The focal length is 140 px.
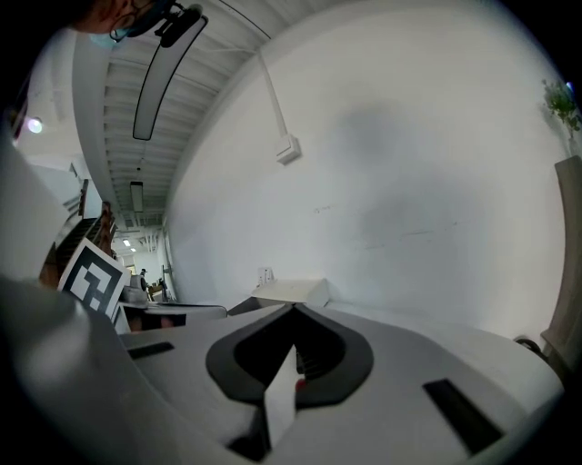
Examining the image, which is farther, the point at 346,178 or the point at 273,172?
the point at 273,172

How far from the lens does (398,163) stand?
0.30 metres

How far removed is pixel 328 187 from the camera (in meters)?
0.43

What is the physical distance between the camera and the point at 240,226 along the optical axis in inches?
27.84

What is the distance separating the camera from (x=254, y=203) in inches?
24.90

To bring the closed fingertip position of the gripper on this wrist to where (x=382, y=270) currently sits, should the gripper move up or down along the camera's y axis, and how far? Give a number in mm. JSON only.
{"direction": "down", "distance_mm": 49}

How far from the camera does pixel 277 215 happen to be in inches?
21.80

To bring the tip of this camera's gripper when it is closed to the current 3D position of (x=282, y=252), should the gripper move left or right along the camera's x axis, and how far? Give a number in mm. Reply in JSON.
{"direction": "left", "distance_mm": 36}

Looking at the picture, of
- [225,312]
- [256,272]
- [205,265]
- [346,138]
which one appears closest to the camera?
[225,312]

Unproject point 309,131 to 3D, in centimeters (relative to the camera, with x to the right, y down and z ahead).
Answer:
(6.3, -38.8, 44.0)

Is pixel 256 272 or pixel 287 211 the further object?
pixel 256 272

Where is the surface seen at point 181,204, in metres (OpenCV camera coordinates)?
(-1.412, -0.383, 1.444)

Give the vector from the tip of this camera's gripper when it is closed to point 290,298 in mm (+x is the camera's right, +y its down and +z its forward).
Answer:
(0, 133, 275)

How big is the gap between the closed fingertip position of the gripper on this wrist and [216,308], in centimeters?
9.9

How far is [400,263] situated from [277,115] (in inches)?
29.67

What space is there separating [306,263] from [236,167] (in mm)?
646

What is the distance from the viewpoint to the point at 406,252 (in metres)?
0.31

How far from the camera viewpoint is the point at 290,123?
48.2cm

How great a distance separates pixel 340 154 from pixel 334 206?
0.17 m

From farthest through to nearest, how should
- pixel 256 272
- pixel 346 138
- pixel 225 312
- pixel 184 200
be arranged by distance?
pixel 184 200 → pixel 256 272 → pixel 346 138 → pixel 225 312

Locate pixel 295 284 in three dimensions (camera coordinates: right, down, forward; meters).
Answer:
(0.008, 0.184, 0.488)

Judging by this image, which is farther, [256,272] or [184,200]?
[184,200]

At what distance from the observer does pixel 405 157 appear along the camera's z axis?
0.29 meters

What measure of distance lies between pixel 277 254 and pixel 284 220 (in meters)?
0.15

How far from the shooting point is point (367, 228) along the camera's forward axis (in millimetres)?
368

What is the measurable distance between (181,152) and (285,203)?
2161 mm

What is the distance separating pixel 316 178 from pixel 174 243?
2.56 meters
